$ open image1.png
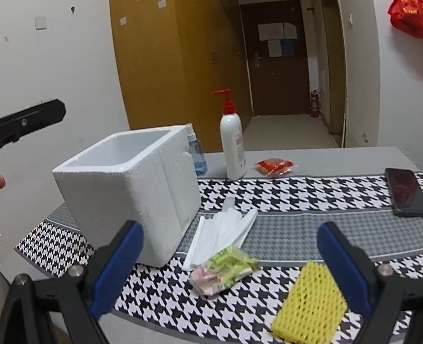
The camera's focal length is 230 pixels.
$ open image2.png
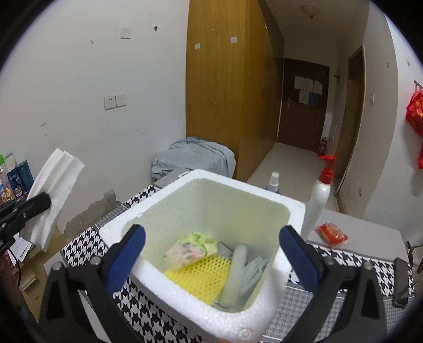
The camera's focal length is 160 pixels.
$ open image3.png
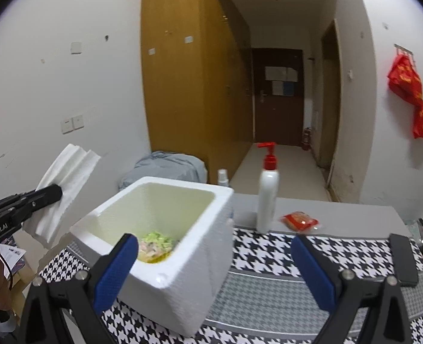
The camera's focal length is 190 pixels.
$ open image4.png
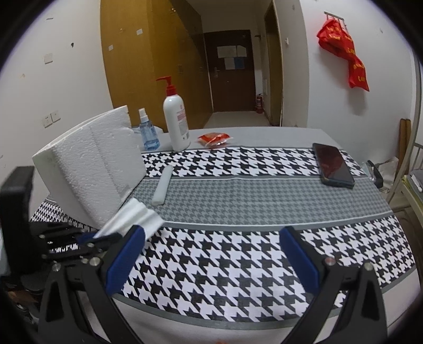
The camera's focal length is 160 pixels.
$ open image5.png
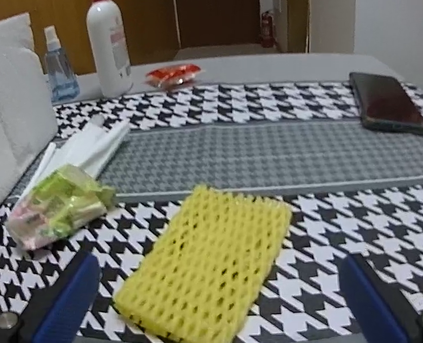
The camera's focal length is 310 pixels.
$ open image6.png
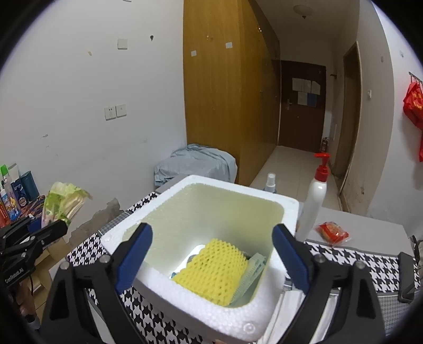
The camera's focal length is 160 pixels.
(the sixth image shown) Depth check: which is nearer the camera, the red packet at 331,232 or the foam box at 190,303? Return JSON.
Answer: {"answer": "foam box"}
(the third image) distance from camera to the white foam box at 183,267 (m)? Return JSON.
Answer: {"answer_m": 0.141}
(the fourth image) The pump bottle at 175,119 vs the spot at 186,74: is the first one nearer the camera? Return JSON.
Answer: {"answer": true}
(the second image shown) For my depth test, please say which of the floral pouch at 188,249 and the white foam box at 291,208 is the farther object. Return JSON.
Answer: {"answer": "floral pouch"}
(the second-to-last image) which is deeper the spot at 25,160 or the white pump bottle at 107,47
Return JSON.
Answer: {"answer": "white pump bottle at 107,47"}
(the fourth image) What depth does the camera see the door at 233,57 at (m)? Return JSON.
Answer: {"answer_m": 2.831}
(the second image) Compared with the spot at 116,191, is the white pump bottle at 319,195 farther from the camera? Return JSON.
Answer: {"answer": false}
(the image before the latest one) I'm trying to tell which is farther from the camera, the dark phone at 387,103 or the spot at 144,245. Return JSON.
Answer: {"answer": "dark phone at 387,103"}
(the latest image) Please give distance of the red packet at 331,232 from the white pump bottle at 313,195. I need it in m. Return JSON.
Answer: {"answer_m": 0.134}
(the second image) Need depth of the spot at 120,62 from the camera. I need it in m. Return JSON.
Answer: {"answer_m": 0.740}
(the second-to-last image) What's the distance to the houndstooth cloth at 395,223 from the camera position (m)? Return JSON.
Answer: {"answer_m": 0.191}
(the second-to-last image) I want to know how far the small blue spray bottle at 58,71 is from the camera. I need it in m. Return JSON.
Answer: {"answer_m": 0.449}
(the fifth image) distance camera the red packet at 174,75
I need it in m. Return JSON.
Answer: {"answer_m": 0.430}
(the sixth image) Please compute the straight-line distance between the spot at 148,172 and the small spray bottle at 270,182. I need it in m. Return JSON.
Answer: {"answer_m": 1.188}
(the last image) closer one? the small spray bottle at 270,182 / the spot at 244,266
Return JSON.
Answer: {"answer": "spot at 244,266"}
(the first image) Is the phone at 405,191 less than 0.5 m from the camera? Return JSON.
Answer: {"answer": true}
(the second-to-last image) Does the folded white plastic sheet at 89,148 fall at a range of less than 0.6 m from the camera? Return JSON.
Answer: {"answer": true}
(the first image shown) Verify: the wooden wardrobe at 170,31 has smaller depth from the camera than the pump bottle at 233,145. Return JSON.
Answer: {"answer": false}
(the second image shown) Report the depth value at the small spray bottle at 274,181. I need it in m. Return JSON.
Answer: {"answer_m": 0.328}
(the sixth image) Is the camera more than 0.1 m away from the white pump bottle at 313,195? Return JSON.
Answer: {"answer": true}
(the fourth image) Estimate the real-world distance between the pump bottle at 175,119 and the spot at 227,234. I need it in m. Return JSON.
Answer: {"answer_m": 0.292}
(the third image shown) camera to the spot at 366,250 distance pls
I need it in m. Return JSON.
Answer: {"answer_m": 0.276}
